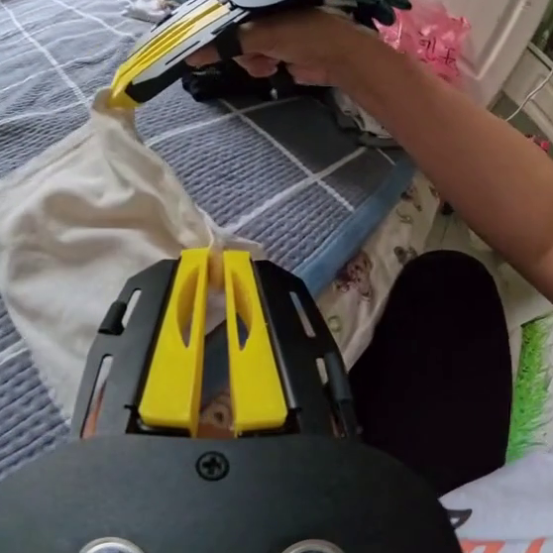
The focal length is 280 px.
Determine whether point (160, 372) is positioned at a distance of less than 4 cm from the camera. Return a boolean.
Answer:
False
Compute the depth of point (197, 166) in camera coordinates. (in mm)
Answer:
276 mm.
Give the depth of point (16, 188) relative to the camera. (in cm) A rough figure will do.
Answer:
18 cm.
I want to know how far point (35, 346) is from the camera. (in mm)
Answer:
148 mm.
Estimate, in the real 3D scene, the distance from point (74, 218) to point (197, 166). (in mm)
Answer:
141 mm.
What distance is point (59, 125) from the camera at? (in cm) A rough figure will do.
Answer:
24 cm.
